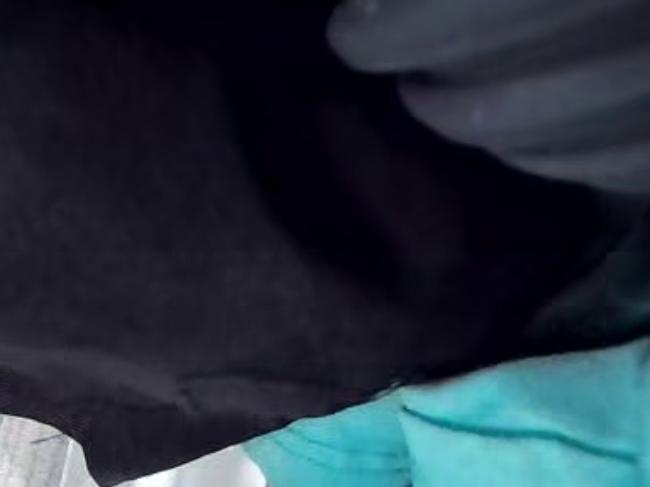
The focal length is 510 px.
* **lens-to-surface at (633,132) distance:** 64mm.
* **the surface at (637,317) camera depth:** 93mm.
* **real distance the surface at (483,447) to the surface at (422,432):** 11mm.
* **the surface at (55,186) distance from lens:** 82mm.
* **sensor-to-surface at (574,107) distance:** 62mm.
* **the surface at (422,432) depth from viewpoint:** 95mm.
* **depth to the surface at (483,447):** 90mm.
